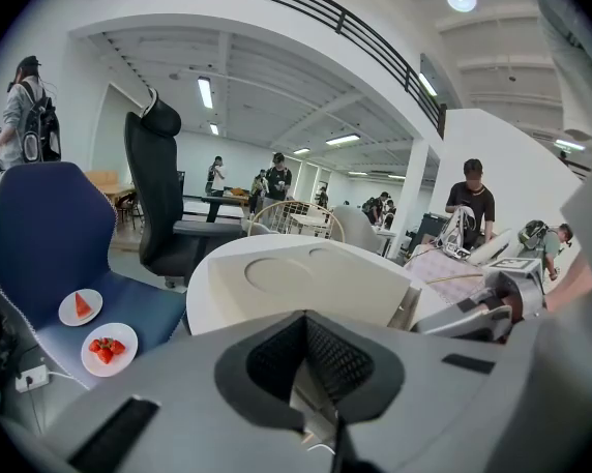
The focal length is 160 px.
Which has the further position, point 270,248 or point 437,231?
point 437,231

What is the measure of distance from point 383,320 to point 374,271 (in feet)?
0.34

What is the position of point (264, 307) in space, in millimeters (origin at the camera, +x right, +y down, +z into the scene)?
(-27, 59, 123)

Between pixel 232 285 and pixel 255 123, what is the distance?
5.13m

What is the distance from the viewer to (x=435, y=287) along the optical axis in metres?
0.77

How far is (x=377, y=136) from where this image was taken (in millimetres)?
3060

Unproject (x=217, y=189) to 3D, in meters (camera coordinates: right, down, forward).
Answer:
(-1.984, -1.173, 3.669)

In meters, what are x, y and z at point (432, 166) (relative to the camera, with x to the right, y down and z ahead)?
(3.814, -2.001, 3.287)

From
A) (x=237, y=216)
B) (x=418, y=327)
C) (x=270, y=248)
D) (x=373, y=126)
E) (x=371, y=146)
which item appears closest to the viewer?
(x=418, y=327)

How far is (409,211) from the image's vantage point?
2407 mm

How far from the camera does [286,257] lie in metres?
0.22

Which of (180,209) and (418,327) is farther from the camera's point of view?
(180,209)

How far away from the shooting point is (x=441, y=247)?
885 millimetres

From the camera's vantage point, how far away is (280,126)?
3.88m

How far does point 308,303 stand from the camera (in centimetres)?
13.7

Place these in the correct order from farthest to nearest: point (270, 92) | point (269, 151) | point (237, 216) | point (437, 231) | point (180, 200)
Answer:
point (269, 151), point (270, 92), point (437, 231), point (237, 216), point (180, 200)

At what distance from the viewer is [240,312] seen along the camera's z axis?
0.11 m

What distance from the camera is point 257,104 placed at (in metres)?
2.79

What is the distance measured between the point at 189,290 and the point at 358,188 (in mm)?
5674

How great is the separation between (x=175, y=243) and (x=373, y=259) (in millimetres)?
853

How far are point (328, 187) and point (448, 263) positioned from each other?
4.63 meters

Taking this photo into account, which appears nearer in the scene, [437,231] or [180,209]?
[180,209]

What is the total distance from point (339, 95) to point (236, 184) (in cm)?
439.8
